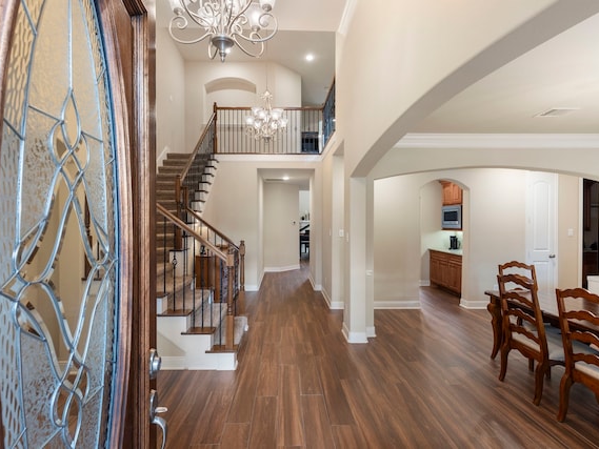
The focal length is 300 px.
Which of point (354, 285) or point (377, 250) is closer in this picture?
point (354, 285)

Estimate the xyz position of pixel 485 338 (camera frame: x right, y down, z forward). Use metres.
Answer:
(2.42, 1.48, 3.95)

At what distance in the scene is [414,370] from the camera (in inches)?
120

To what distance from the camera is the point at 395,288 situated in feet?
17.5

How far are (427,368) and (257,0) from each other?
5446 mm

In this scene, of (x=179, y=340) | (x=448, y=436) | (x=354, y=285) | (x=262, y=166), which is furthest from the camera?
(x=262, y=166)

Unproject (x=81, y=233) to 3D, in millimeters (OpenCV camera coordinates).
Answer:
(-439, 19, 582)

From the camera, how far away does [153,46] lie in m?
0.86

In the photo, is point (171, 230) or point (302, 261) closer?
point (171, 230)

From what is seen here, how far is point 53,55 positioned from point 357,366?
330 centimetres

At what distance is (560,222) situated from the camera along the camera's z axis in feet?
17.7

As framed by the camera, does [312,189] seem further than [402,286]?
Yes

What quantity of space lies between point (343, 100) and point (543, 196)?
4123 mm

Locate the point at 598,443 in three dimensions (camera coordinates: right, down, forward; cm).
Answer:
(202, 148, 208)

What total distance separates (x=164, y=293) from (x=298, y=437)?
5.99 ft

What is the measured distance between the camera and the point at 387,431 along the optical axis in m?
2.14

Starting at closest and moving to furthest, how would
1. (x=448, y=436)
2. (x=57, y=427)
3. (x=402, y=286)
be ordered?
1. (x=57, y=427)
2. (x=448, y=436)
3. (x=402, y=286)

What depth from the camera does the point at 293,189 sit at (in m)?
9.21

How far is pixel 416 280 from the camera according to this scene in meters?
5.33

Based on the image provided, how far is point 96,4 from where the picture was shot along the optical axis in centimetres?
61

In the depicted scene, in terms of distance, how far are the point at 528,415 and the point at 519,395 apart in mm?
295

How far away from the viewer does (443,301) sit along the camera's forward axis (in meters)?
5.73

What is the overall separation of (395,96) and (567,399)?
2.55m
